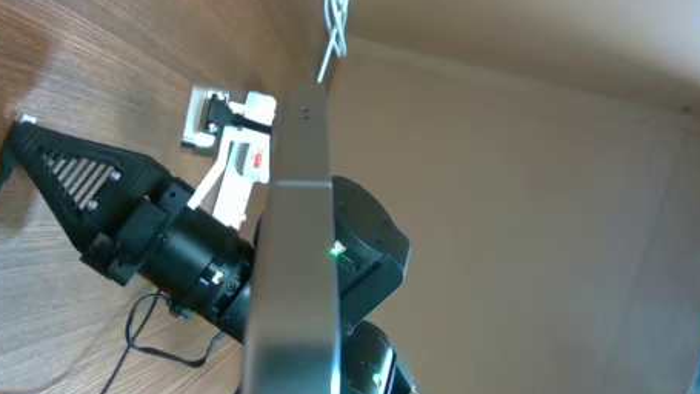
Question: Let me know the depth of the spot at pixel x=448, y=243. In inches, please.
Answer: It's 38.1 in away.

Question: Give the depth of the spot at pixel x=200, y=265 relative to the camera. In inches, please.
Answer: It's roughly 10.8 in from the lens.

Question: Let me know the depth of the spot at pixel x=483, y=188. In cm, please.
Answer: Approximately 96.2 cm.

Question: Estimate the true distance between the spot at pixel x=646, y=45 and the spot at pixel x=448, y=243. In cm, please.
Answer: Best guess: 43.7 cm.

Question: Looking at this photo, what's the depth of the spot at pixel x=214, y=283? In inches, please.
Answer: Depth: 11.0 in.

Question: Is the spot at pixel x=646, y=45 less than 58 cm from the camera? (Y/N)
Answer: N

